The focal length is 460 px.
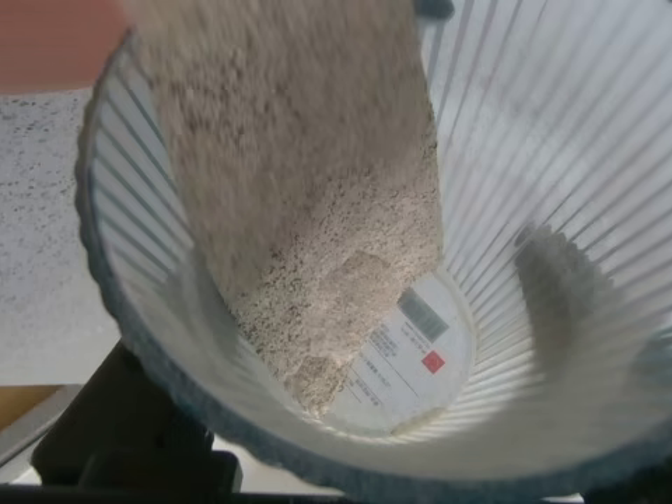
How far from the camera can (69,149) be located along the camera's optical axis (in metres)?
0.234

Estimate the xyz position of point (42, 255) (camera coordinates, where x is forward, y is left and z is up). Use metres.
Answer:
(0.306, 0.196, -0.002)

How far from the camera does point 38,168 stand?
230 millimetres

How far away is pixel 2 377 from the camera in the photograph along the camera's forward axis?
452mm

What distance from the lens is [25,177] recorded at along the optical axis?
229 millimetres

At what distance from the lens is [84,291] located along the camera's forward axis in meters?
0.413

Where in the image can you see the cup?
(599,224)

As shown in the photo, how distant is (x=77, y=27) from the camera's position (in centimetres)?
9.6

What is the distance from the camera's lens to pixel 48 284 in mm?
349

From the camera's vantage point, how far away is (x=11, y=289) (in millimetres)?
314

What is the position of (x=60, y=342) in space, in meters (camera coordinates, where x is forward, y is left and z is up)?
(0.484, 0.292, -0.096)
